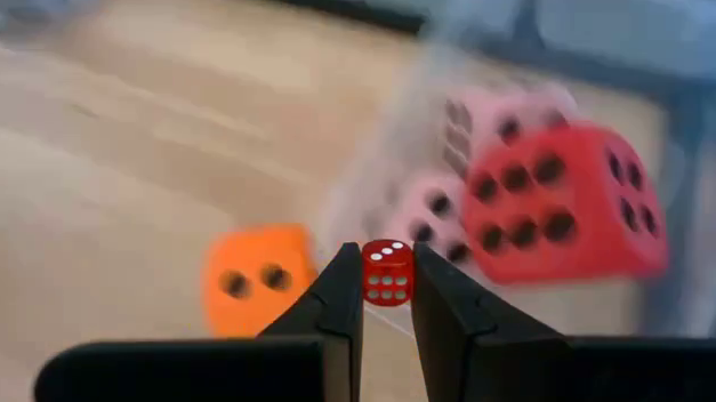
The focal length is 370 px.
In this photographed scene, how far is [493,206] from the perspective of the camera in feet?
0.694

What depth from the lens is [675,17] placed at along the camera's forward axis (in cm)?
30.8

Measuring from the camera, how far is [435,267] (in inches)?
3.48

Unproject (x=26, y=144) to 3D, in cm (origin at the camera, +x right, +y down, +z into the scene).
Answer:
(-35.5, -6.1, 39.0)

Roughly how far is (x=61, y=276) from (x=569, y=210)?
0.424 meters

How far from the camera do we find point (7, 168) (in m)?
0.383

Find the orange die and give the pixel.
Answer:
(251, 280)

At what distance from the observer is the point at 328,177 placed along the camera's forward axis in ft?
1.183

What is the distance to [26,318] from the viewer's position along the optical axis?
33.7 centimetres

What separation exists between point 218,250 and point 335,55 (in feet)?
0.812

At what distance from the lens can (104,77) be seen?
40.9 centimetres

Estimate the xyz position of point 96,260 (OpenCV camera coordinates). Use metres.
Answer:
(-0.250, 0.057, 0.349)

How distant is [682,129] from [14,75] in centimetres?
70.6

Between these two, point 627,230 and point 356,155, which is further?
point 356,155

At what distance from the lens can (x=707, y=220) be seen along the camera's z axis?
0.325 metres

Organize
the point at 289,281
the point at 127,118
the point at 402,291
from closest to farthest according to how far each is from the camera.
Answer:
the point at 402,291 < the point at 289,281 < the point at 127,118

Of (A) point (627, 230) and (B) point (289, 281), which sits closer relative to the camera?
(A) point (627, 230)

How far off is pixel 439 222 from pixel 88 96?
40.4 centimetres
